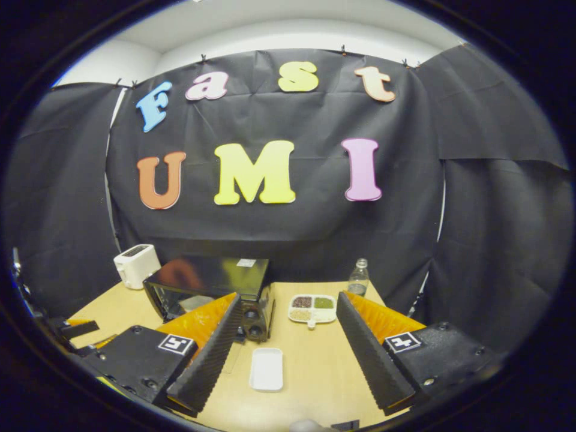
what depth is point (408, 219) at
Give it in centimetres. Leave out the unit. 72.6
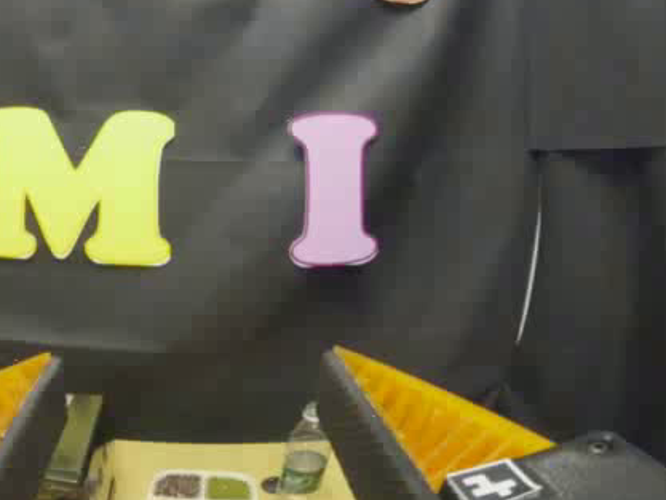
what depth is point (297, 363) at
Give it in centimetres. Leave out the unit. 90.8
